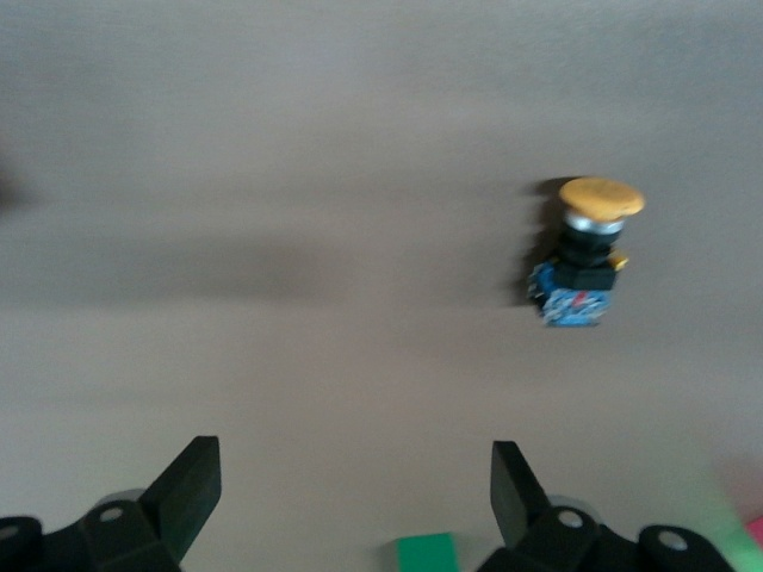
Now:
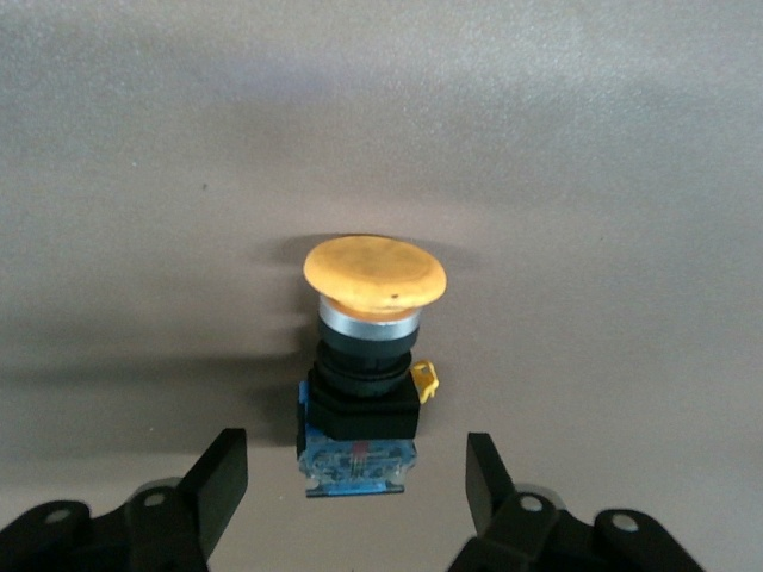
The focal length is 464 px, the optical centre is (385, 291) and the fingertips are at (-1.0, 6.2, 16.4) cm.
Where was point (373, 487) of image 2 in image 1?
[583, 321]
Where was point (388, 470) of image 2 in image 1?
[593, 310]
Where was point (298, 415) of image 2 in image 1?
[535, 284]
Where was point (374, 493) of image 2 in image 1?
[583, 325]
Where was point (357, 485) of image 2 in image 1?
[574, 319]
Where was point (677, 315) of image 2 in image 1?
out of view
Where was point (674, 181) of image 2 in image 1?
out of view
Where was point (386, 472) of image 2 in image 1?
[592, 311]
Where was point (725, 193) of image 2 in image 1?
out of view
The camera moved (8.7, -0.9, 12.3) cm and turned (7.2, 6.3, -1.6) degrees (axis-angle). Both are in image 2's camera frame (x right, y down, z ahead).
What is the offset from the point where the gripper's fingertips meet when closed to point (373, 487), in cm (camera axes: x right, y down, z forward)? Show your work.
Same point in image 1: (583, 321)
Lens distortion: small
With the camera's turn undone = (583, 321) rotated by (-7.2, -6.3, 1.6) degrees = (526, 383)
Parallax in x = 526 - 373 = 153 px
Pixels from centre = 526 - 385 = 141 px
Depth = (focal length × move right - pixels from centre × move ahead) / parallax = (464 × 8.7 - 141 × 12.3) / 153 = (4036.8 - 1734.3) / 153 = 2302.5 / 153 = 15.0 cm
Right of the camera = (x - centre x) × depth / focal length = (373 - 385) × 15.0 / 464 = -0.4 cm
Down from the camera = (y - centre y) × depth / focal length = (487 - 291) × 15.0 / 464 = 6.3 cm
From the fingertips = (right, down, depth) - fingertips = (-0.4, 6.3, 15.0) - (-1.0, 6.2, 16.4) = (0.6, 0.1, -1.4) cm
Is that point where the fingertips would close? yes
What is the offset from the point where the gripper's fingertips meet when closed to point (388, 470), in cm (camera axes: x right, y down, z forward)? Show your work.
Same point in image 1: (593, 310)
Lens distortion: small
With the camera's turn undone = (593, 310) rotated by (-7.2, -6.3, 1.6) degrees = (535, 372)
Parallax in x = 535 - 388 = 147 px
Pixels from centre = 535 - 385 = 150 px
Depth = (focal length × move right - pixels from centre × move ahead) / parallax = (464 × 8.7 - 150 × 12.3) / 147 = (4036.8 - 1845) / 147 = 2191.8 / 147 = 14.9 cm
Right of the camera = (x - centre x) × depth / focal length = (388 - 385) × 14.9 / 464 = 0.1 cm
Down from the camera = (y - centre y) × depth / focal length = (470 - 291) × 14.9 / 464 = 5.7 cm
From the fingertips = (right, down, depth) - fingertips = (0.1, 5.7, 14.9) - (-1.0, 6.2, 16.4) = (1.1, -0.5, -1.5) cm
Is that point where the fingertips would close? yes
